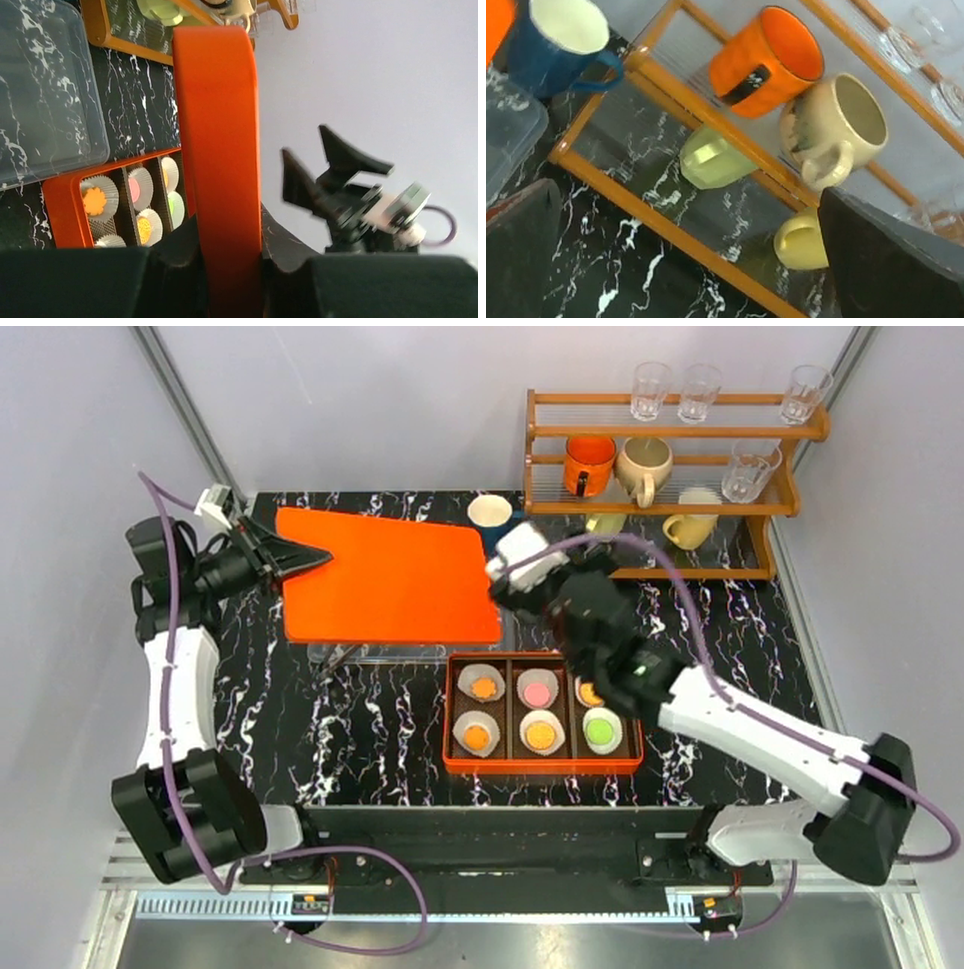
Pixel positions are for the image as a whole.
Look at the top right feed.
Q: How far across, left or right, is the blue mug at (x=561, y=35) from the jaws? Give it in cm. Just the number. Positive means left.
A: 12.5
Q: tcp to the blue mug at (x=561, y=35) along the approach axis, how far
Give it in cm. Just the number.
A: 29.4
